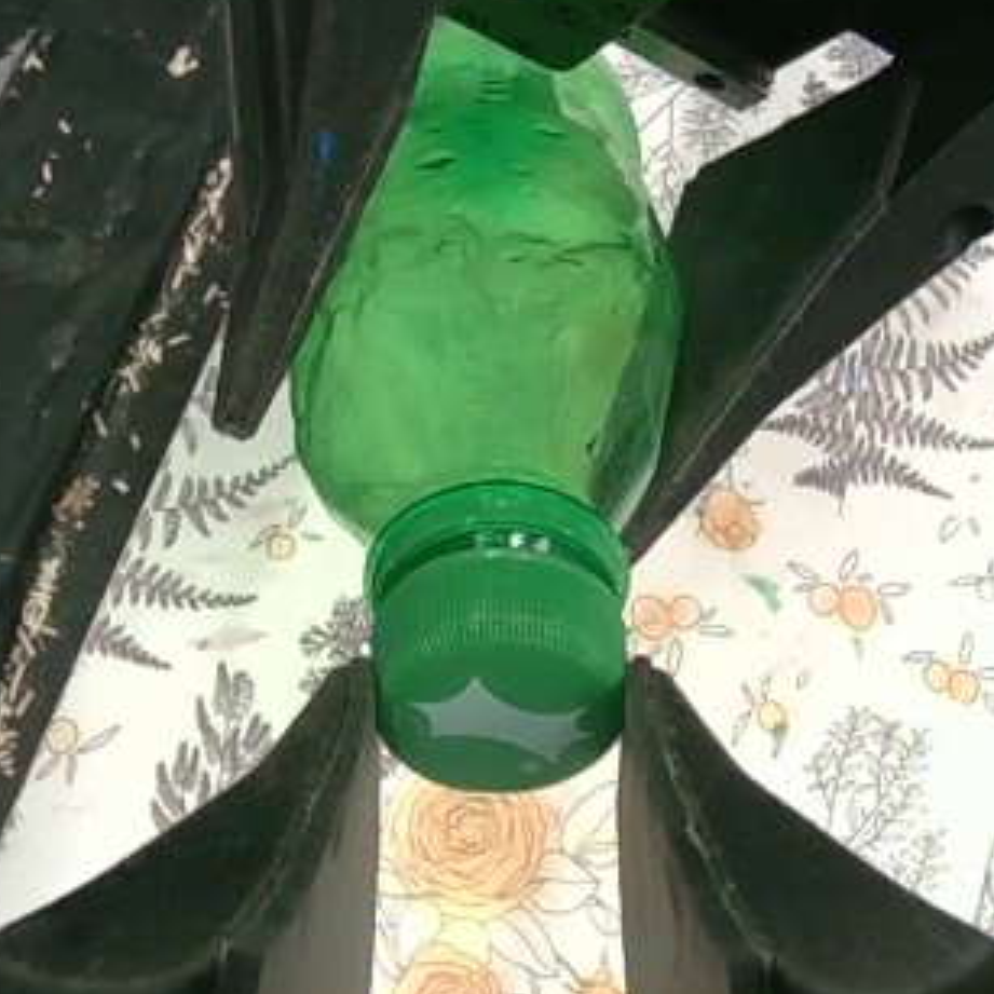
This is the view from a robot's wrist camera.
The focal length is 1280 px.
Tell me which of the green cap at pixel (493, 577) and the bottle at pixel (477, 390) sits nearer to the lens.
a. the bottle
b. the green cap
b.
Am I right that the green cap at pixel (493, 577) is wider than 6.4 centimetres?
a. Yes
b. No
b.
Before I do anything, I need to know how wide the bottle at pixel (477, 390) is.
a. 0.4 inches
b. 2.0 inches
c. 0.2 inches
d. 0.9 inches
b.
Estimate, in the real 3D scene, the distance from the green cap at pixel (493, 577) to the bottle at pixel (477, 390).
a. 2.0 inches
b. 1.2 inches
b.
